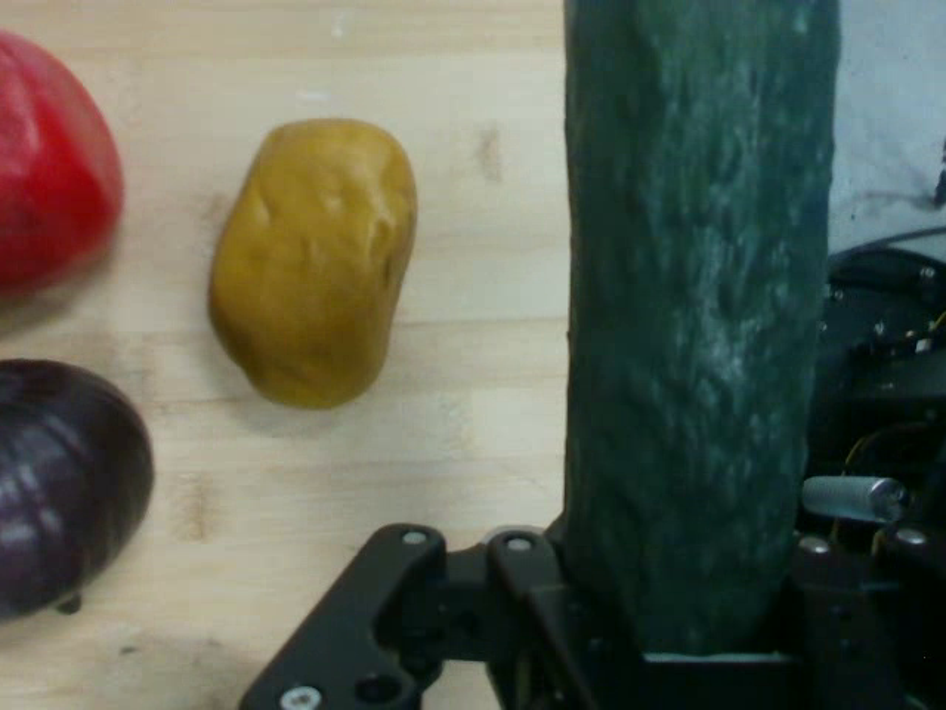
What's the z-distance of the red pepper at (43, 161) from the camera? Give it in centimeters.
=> Around 26.0 cm.
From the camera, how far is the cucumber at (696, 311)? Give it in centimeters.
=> Around 10.6 cm.
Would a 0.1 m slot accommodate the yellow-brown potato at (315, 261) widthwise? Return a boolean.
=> True
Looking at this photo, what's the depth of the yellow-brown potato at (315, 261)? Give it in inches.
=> Around 10.5 in.
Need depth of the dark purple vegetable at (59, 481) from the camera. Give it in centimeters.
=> Around 24.0 cm.
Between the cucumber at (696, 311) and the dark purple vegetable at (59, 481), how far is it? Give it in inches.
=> Around 7.7 in.
